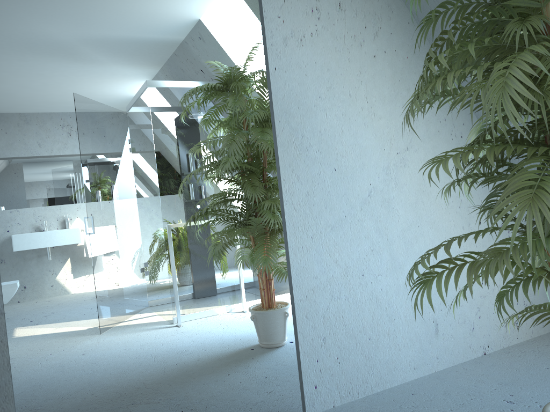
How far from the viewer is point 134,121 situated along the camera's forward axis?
1.83 metres

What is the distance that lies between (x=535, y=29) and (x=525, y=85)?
0.95 feet

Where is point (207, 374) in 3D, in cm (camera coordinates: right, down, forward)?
(-27, 68, 192)

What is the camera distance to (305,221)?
2135 millimetres

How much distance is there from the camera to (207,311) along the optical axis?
6.33 feet

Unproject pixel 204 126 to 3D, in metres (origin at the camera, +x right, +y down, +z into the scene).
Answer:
(-0.29, -0.33, 1.96)

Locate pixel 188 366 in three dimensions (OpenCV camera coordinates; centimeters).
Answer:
(-34, 64, 189)

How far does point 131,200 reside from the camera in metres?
1.81

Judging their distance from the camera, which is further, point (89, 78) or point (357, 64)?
point (357, 64)

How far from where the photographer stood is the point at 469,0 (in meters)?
1.51

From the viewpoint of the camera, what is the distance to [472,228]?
2606 millimetres

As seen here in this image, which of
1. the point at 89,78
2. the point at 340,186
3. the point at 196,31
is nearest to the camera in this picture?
the point at 89,78

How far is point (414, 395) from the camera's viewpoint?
7.22 feet

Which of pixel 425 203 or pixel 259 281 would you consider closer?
pixel 259 281

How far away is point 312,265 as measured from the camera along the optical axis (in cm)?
214

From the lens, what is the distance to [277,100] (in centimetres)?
209

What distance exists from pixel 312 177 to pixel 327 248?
33 cm

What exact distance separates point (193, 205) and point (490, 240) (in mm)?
1716

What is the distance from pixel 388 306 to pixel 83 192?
1.48 meters

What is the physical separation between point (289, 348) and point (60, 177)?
1.17 meters

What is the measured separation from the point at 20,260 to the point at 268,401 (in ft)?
3.73

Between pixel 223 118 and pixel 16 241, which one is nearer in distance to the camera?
pixel 16 241

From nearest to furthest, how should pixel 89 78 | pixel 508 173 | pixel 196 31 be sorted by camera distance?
1. pixel 89 78
2. pixel 196 31
3. pixel 508 173
